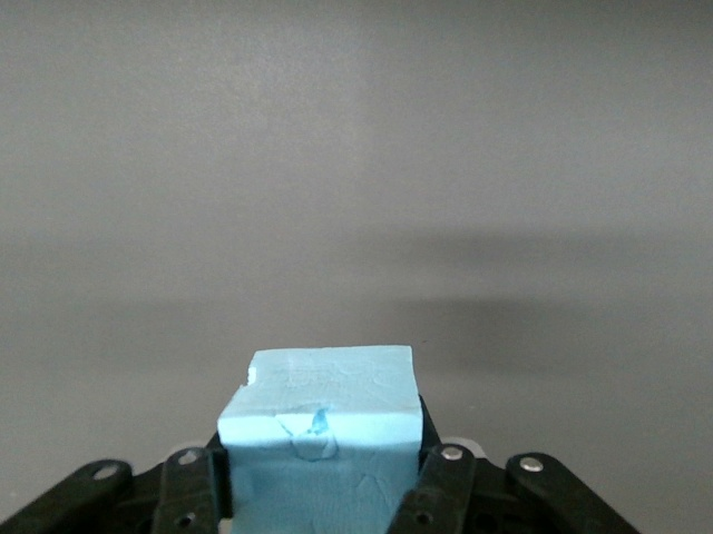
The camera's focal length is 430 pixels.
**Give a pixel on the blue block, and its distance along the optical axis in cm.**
(323, 428), 11.8 centimetres

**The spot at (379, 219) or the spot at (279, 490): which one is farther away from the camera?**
I'd go with the spot at (379, 219).

